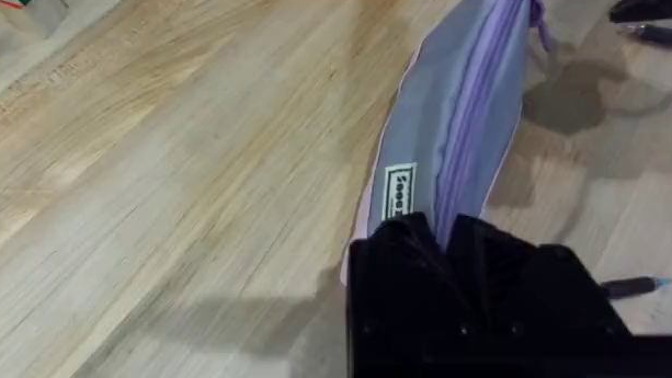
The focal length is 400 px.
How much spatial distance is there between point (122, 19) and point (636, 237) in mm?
424

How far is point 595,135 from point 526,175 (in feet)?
0.239

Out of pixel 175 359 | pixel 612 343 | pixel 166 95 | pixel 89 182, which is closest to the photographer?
pixel 612 343

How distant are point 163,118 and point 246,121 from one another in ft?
0.193

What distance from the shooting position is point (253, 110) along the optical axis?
0.299 m

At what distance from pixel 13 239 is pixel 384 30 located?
0.306 m

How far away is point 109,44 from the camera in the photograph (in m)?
0.309

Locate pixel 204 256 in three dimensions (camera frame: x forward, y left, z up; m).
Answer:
(0.260, 0.086, -0.044)

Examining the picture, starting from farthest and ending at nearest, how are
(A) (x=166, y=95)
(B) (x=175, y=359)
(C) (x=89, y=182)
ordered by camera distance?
(A) (x=166, y=95) > (C) (x=89, y=182) > (B) (x=175, y=359)

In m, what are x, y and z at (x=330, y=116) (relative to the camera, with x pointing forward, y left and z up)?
(0.302, 0.004, 0.055)

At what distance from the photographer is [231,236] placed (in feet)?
0.873

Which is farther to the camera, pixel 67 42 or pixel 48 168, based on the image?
pixel 67 42

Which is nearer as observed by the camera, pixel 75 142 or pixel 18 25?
pixel 75 142

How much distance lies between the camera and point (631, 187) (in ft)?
0.990

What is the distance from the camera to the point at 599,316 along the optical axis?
4.28 inches

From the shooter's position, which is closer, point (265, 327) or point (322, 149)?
point (265, 327)

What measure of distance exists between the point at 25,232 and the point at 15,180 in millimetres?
39

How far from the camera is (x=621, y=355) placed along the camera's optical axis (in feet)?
0.309

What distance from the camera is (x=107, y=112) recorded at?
28.9 cm

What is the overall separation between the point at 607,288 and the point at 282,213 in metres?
0.225

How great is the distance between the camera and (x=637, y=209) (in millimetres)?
296

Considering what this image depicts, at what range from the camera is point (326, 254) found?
26.6 cm

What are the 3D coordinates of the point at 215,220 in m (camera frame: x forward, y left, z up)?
(0.269, 0.081, -0.021)
